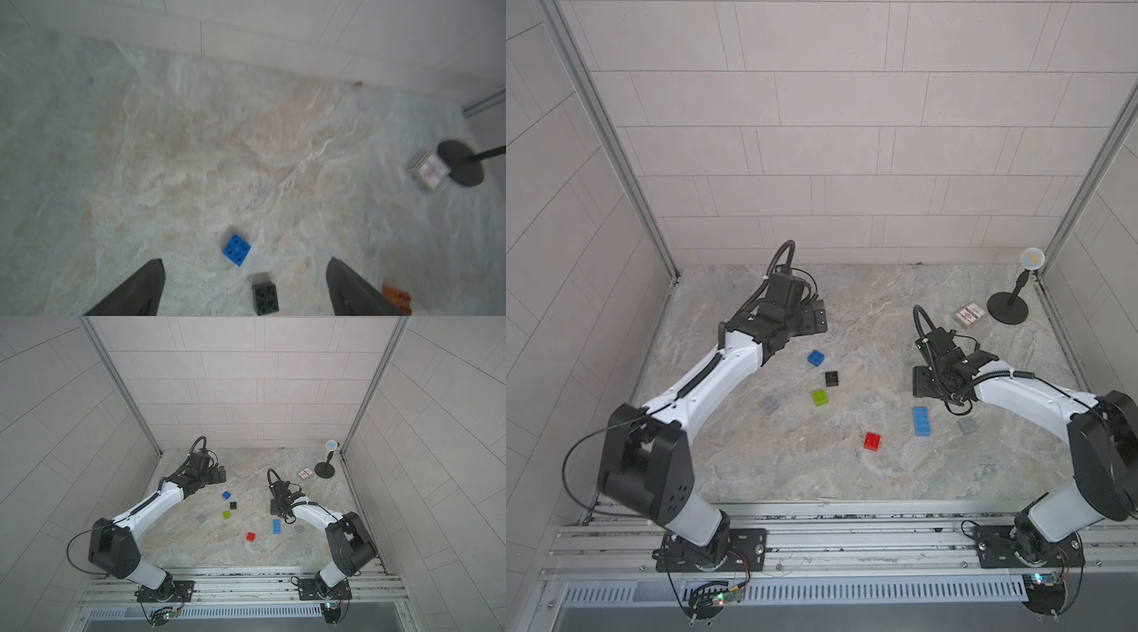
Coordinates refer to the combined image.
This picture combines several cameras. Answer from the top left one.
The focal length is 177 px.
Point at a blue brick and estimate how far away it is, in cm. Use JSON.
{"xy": [236, 249], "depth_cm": 25.4}
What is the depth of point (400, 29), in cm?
35.1
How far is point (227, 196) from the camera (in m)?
0.295
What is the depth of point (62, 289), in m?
0.216
